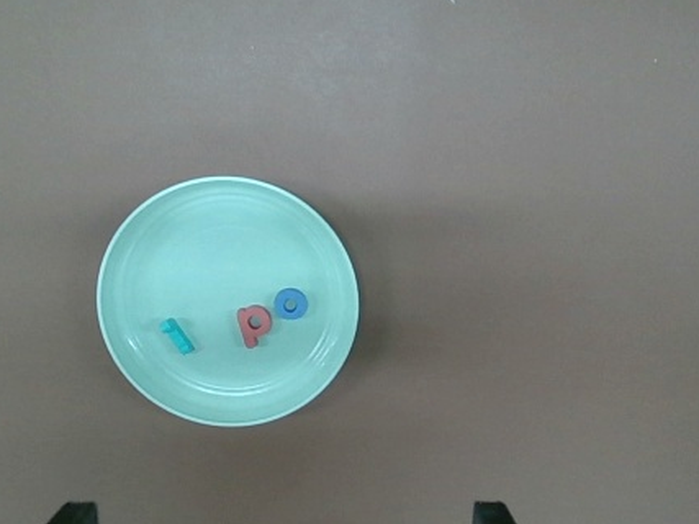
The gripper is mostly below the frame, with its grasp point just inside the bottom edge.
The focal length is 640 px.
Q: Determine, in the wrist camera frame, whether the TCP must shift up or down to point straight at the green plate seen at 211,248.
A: up
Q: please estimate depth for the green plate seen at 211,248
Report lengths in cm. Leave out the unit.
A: 49.3
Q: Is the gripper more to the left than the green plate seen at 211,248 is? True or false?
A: False.
